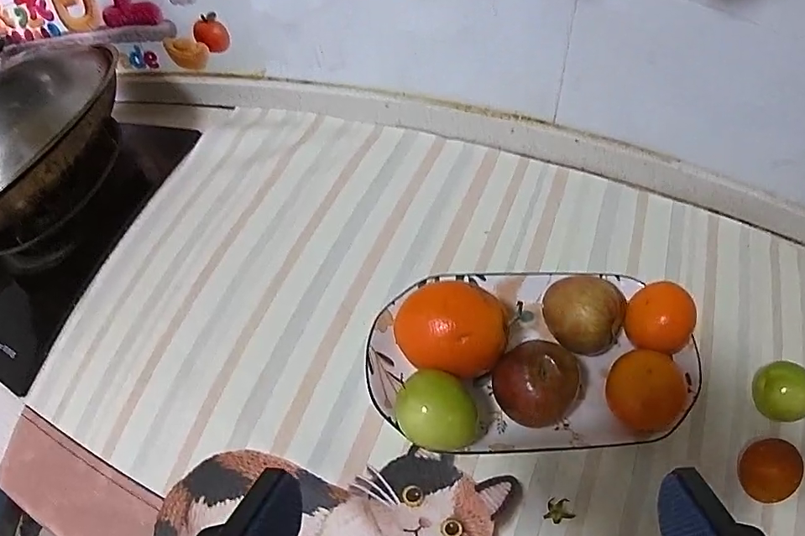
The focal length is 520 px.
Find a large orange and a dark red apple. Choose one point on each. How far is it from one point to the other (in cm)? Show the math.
Large orange: pixel (450, 327), depth ≈ 35.8 cm
Dark red apple: pixel (536, 384), depth ≈ 35.8 cm
Gap in the image plane ≈ 7.2 cm
Depth gap = 35.8 - 35.8 = 0.0 cm
Distance = √(gap in the image plane² + depth gap²) = √(7.2² + 0.0²) = 7.2 cm
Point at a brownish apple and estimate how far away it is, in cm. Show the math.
Position in the image: (582, 314)
Opposite edges: (542, 307), (624, 321)
Span in the image = √((624 - 542)² + (321 - 307)²) = 83 px
Actual span ≈ 6.6 cm
Distance from the camera = focal length · actual span / span in the image = 520 · 6.6 / 83 = 41.3 cm
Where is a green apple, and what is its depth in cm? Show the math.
Position in the image: (436, 409)
Opposite edges: (395, 400), (480, 421)
Span in the image = √((480 - 395)² + (421 - 400)²) = 88 px
Actual span ≈ 6.0 cm
Distance from the camera = focal length · actual span / span in the image = 520 · 6.0 / 88 = 35.5 cm
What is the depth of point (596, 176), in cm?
55.0
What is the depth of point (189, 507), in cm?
35.4
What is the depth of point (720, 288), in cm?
48.4
